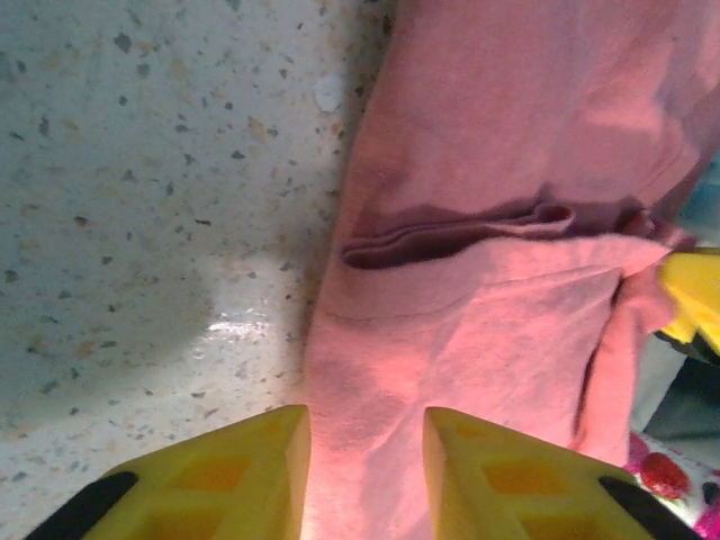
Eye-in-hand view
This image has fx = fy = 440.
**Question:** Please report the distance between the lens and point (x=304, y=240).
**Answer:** 10.5cm

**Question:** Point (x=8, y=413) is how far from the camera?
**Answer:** 8.0cm

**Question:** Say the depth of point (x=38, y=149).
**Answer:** 6.6cm

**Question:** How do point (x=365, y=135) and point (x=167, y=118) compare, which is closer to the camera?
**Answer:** point (x=167, y=118)

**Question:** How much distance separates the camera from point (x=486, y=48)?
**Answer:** 9.3cm

